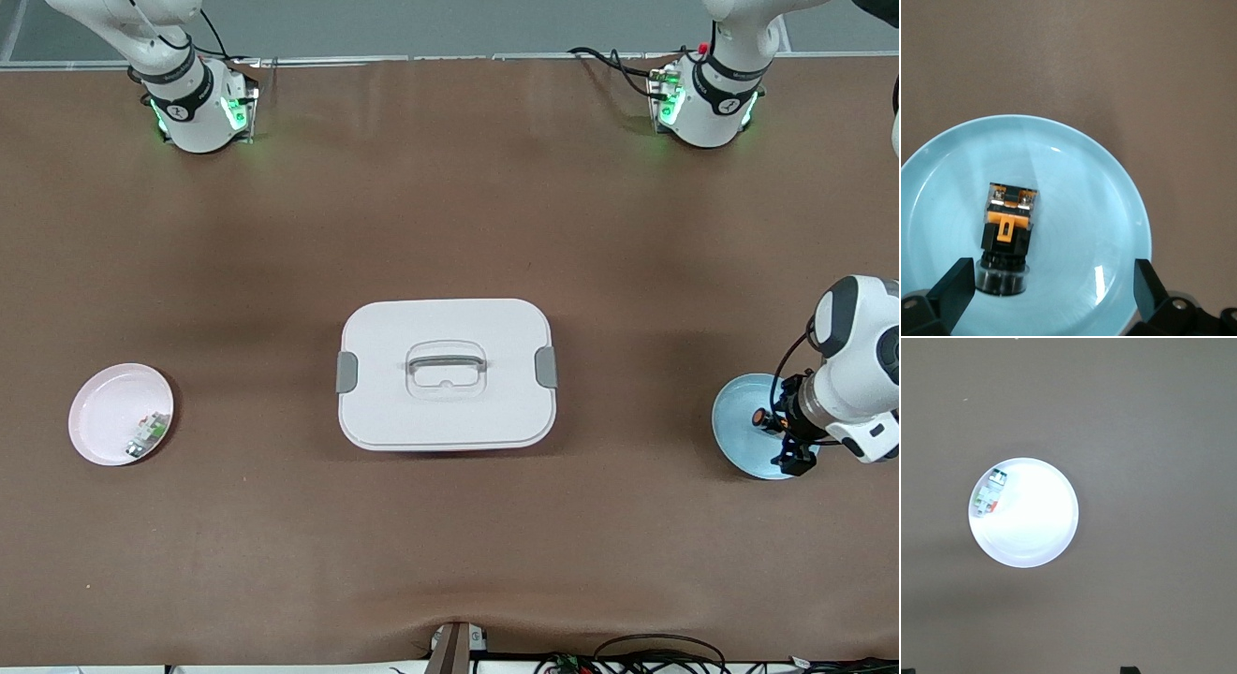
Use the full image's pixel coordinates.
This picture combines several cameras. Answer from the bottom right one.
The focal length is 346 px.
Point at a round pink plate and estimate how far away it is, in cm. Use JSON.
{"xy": [1039, 525], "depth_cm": 59.7}
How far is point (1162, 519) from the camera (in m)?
0.60
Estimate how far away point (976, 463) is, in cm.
58.5
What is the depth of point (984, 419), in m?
0.57
